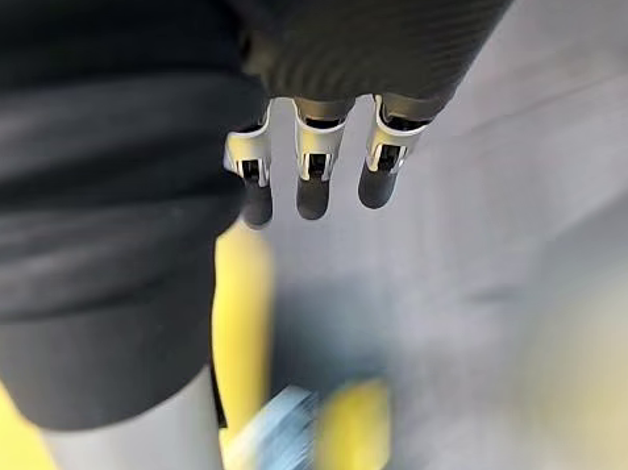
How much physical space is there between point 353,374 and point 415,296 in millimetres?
151

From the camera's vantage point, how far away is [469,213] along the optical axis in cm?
60.7

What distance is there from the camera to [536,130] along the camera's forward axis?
0.60 m

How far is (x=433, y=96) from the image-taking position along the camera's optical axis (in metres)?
0.10

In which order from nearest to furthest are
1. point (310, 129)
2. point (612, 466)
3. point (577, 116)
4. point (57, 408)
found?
1. point (57, 408)
2. point (310, 129)
3. point (612, 466)
4. point (577, 116)

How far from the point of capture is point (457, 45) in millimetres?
80

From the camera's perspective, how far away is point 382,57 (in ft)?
0.26

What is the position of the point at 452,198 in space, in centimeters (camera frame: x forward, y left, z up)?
(62.6, -21.1, 5.7)

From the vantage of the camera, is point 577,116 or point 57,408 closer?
point 57,408

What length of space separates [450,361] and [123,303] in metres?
0.57

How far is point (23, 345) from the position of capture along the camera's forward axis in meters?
0.05

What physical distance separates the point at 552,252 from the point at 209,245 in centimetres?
58.3

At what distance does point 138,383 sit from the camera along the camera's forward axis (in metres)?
0.06

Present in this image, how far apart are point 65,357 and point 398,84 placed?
82mm

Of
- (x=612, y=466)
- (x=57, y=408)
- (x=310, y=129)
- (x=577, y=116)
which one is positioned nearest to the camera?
(x=57, y=408)

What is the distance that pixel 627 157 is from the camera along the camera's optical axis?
21.15 inches

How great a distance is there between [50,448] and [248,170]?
0.333ft

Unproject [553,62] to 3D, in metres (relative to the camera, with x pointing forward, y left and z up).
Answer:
(0.618, -0.358, 0.259)

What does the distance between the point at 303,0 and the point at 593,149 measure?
62.9 cm

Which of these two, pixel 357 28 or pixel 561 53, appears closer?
pixel 357 28

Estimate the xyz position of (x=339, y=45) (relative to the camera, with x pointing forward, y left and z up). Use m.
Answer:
(0.073, -0.004, 0.034)

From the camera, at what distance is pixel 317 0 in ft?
0.20

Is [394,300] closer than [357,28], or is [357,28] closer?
[357,28]
